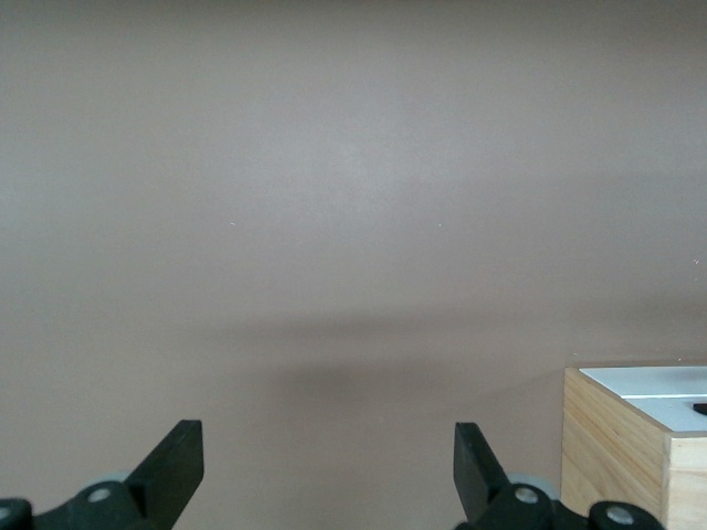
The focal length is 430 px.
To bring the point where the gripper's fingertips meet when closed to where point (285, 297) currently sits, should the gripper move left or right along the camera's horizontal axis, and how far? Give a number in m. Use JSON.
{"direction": "left", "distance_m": 0.087}

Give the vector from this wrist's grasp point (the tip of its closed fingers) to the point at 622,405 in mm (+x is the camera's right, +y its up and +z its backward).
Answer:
(302, -87, -303)

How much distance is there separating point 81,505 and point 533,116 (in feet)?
1.993

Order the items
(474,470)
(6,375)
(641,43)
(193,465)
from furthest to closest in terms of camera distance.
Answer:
(6,375)
(641,43)
(193,465)
(474,470)

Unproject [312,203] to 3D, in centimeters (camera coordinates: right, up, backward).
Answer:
(-6.0, 8.8, -57.3)

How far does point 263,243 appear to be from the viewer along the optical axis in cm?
57.8

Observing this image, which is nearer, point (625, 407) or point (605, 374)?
point (625, 407)

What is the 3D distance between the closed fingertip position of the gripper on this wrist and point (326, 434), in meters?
0.475

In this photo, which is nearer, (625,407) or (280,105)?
(625,407)

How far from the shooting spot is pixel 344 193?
22.50 inches

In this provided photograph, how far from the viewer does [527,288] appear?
587 millimetres

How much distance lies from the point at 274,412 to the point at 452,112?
47.7cm

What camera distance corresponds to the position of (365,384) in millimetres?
599

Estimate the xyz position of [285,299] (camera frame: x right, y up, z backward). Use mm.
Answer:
(-98, -41, -586)

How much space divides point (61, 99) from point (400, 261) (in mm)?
494

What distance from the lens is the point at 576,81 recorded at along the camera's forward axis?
0.558 metres

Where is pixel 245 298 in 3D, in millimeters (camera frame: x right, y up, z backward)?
(-152, -39, -585)

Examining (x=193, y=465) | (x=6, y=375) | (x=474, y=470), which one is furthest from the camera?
(x=6, y=375)

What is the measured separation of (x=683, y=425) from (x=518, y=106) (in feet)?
1.344

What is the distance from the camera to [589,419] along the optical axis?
0.533m

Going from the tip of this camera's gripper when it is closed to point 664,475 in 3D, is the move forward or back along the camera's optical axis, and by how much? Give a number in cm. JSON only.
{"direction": "forward", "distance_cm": 23.7}

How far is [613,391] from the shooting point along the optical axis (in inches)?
19.94

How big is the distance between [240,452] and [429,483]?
27.5 cm

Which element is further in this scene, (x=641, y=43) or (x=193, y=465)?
(x=641, y=43)

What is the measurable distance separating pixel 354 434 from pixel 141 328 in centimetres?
33.1

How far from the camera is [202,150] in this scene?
1.851 feet

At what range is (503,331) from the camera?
59.2 centimetres
